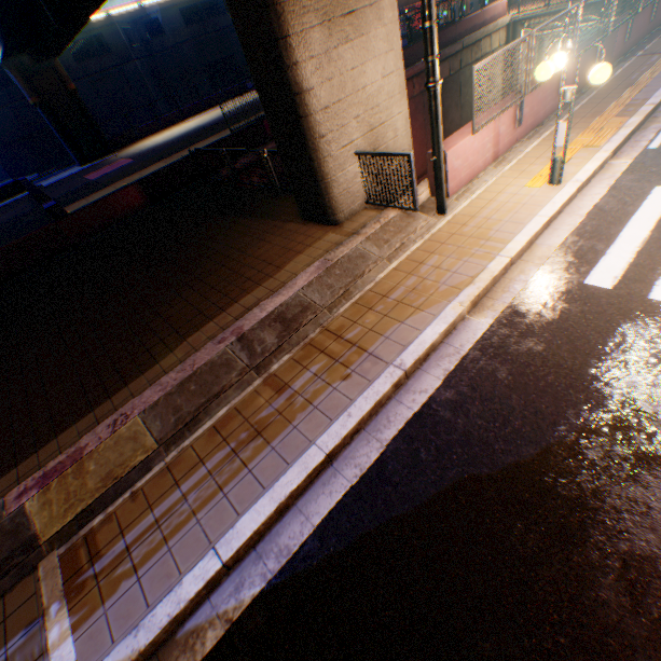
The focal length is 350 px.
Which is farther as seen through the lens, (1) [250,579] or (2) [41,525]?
(2) [41,525]

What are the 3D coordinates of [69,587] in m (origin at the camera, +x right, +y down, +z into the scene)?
(-2.84, 2.79, 3.77)

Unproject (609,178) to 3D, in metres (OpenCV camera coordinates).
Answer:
(5.58, -3.04, 6.91)

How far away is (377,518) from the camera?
363 centimetres

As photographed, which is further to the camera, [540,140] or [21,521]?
[540,140]

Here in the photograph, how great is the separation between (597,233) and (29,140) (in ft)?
167

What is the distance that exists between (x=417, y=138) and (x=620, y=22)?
12.5 metres

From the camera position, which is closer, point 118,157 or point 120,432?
point 120,432

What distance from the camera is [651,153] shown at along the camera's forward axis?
23.5 feet

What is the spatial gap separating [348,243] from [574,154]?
5431mm

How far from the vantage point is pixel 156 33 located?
3780 cm

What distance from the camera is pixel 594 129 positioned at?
26.7 ft

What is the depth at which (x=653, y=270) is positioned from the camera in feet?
16.3

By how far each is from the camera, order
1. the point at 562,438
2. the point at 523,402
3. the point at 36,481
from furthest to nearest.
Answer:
1. the point at 36,481
2. the point at 523,402
3. the point at 562,438

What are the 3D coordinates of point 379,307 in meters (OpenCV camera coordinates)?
(0.80, -0.38, 5.69)

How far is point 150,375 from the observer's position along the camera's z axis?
5.75 meters

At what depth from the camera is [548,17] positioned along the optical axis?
72.0 feet

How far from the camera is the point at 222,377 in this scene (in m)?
5.32

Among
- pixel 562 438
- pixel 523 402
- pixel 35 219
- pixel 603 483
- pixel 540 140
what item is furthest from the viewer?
pixel 35 219

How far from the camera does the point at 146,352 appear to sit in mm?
6283

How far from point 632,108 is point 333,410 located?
34.7ft

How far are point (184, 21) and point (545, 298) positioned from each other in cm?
5142

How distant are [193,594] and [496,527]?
2.99 metres
